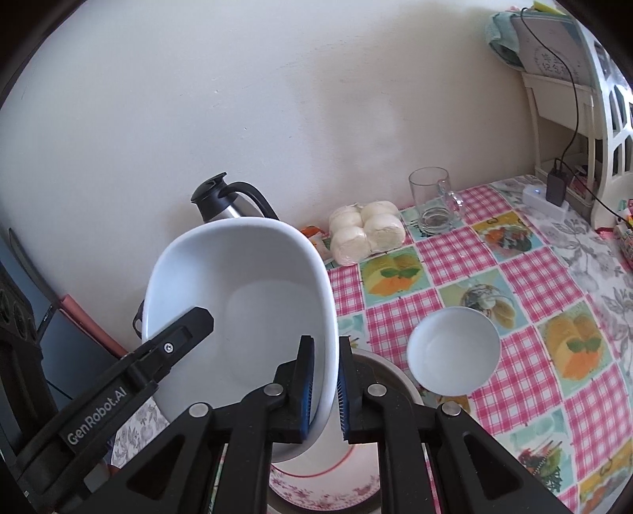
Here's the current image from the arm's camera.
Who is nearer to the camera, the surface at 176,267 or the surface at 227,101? the surface at 176,267
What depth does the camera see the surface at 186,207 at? approx. 58.5 cm
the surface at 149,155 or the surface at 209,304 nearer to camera the surface at 209,304
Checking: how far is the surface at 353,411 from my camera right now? approx. 7.0 cm
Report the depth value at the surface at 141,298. approx. 85.1 cm
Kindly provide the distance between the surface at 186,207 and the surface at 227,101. approx. 31.6 cm
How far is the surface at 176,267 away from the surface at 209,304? approx. 3.4 cm
